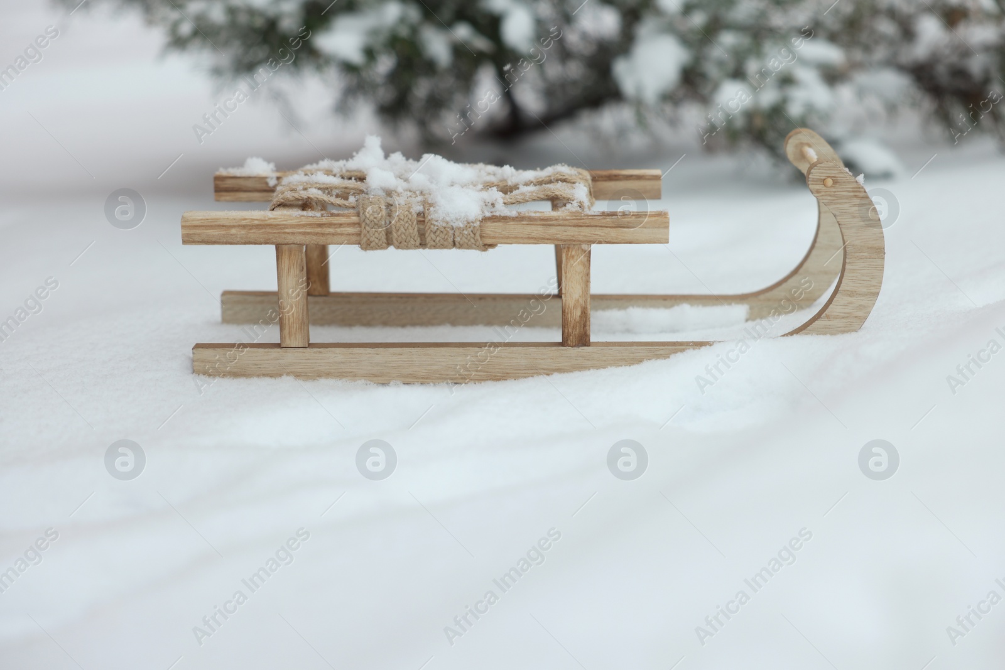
How far does the camera sit from the wooden crossbar at (492, 231)? About 767 millimeters
depth of point (206, 233) About 769 millimeters
Measure the straight-line distance from the wooden crossbar at (492, 231) to point (801, 381). About 190 millimeters
Estimate, in the real 3D scene, the distance from point (206, 233) to point (749, 380). About 311 millimeters
Can you tell how far point (540, 451) is from the camera? About 733 millimeters
